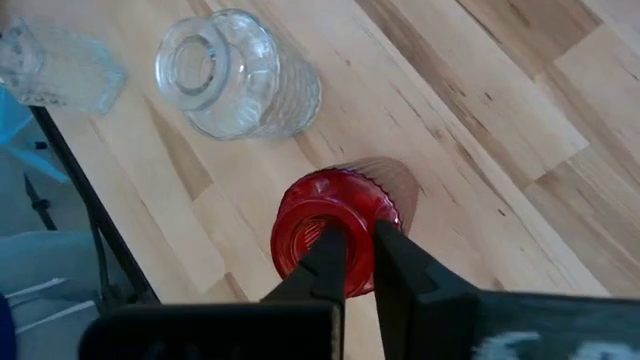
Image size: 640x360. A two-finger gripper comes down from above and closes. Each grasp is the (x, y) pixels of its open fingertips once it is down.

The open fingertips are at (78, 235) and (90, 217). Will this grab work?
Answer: No

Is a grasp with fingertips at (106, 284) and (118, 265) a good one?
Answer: Yes

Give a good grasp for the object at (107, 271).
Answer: [[117, 300], [123, 265]]

